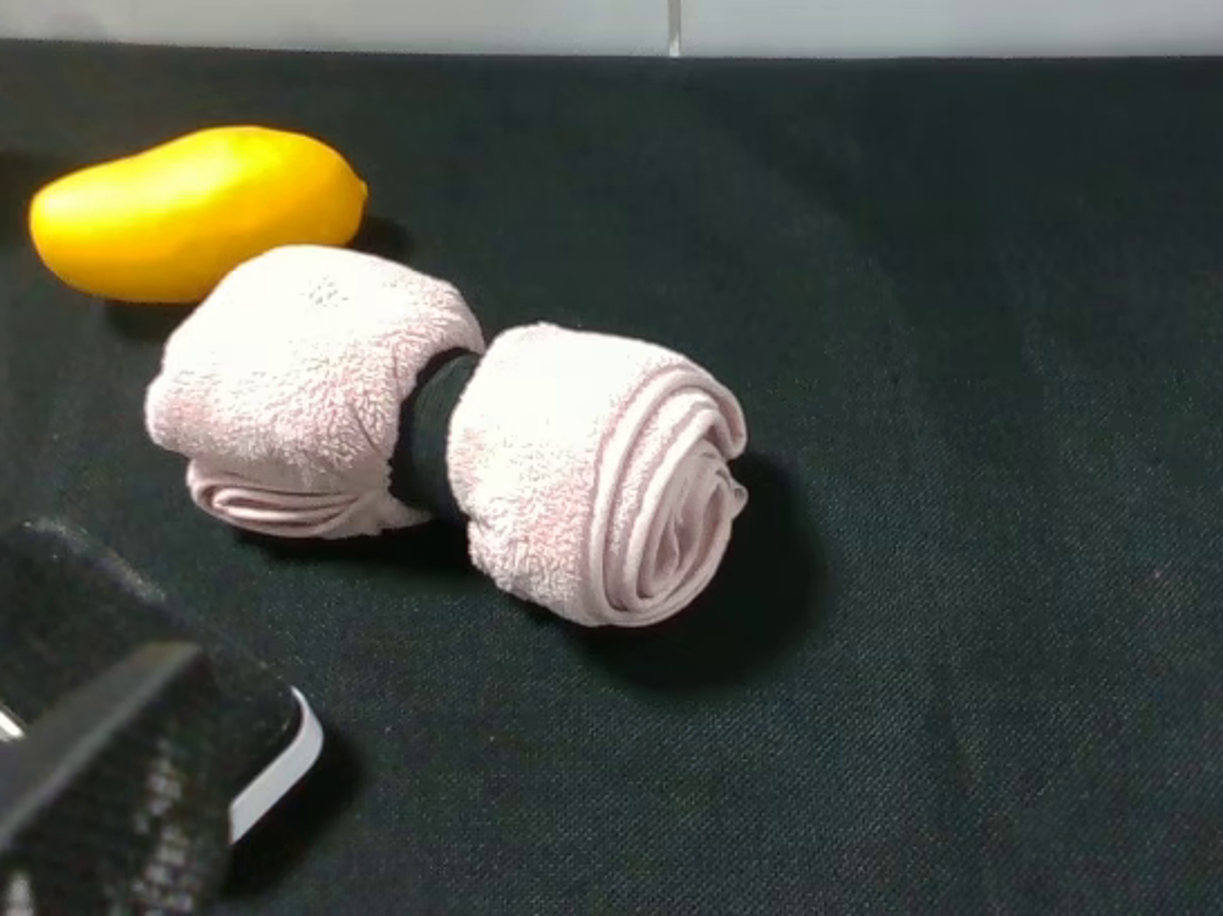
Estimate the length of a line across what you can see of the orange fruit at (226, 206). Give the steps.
True size ≈ 11.6 cm
Edge pixels: (46, 265), (350, 166)
Size in the image = sqrt((350 - 46)^2 + (265 - 166)^2) = 320 px
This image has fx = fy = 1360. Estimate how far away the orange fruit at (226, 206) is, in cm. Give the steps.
Distance = focal length * true size / size in the image = 1360 * 11.6 / 320 = 49.3 cm
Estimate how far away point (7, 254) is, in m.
0.553
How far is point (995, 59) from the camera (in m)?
0.673
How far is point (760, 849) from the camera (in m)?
0.388
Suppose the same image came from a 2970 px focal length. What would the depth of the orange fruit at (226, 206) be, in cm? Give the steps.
Distance = focal length * true size / size in the image = 2970 * 11.6 / 320 = 107.7 cm
